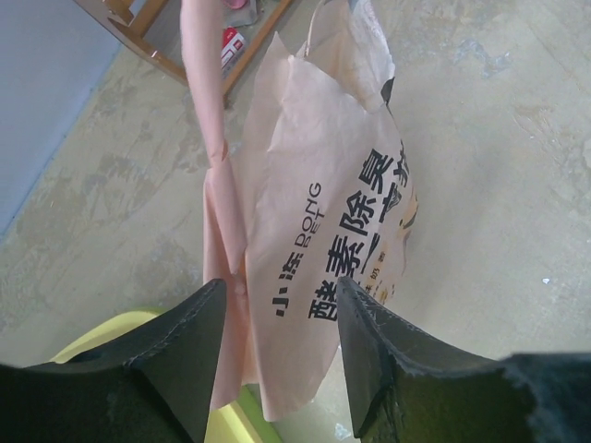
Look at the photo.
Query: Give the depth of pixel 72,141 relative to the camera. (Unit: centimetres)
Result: 50.7
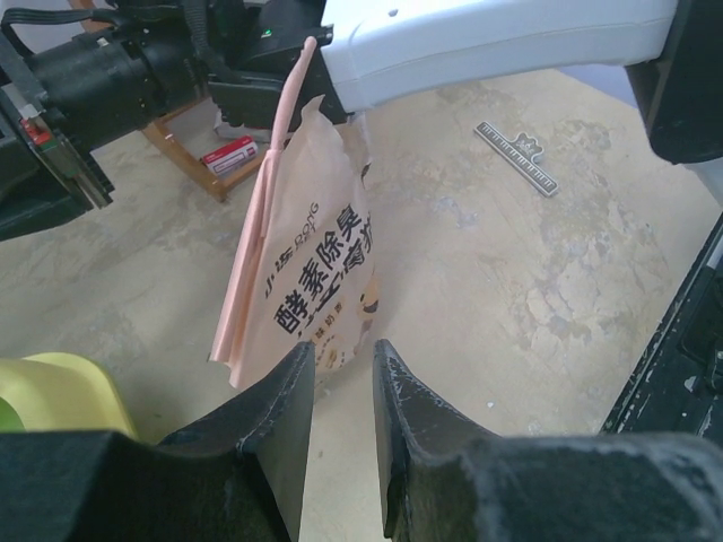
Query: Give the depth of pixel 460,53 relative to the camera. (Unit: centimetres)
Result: 24.3
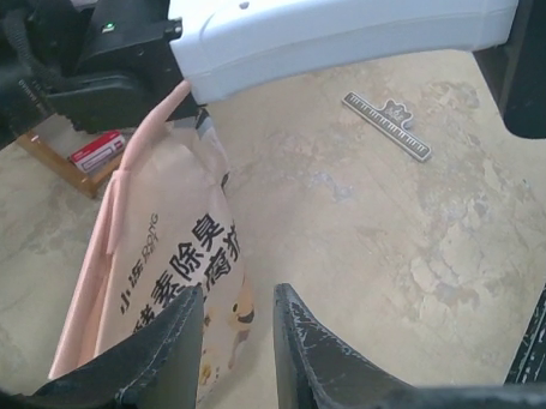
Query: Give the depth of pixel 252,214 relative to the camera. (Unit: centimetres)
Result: 57.0
